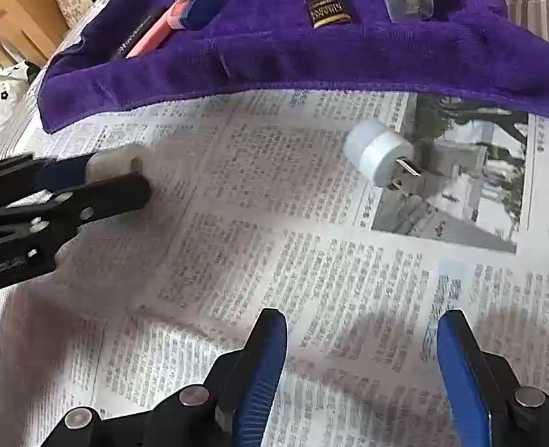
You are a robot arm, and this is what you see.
### Can you tell how far the white round USB plug near (382, 161) is from the camera?
Approx. 15.1 cm

### From this vantage point, how far off is the spot at (234, 88)?
Approx. 22.9 cm

### How far is it from the spot at (234, 88) over to the white round USB plug near (382, 161)?
Approx. 11.7 cm

### Find the depth of the spot at (110, 173).
Approx. 20.3 cm

### Tell me how far into the scene the spot at (412, 57) sits, measured from the camera.
Approx. 16.2 cm

### Given the spot at (325, 160) and the spot at (535, 90), return the one closer to the camera.
The spot at (535, 90)

### What's the spatial distance between the spot at (110, 173) and the spot at (226, 317)?
Approx. 10.1 cm

